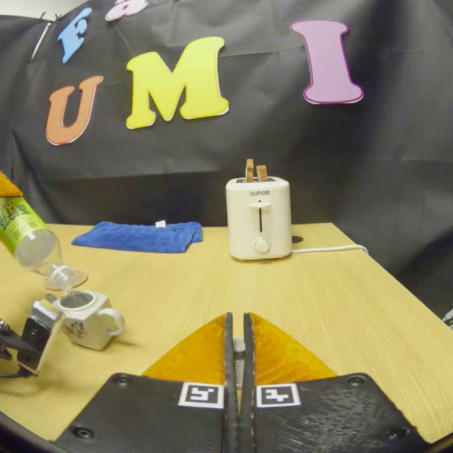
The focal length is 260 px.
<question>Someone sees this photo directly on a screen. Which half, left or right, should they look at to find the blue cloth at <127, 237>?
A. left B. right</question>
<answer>A</answer>
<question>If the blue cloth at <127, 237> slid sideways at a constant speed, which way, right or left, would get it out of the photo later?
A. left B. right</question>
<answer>B</answer>
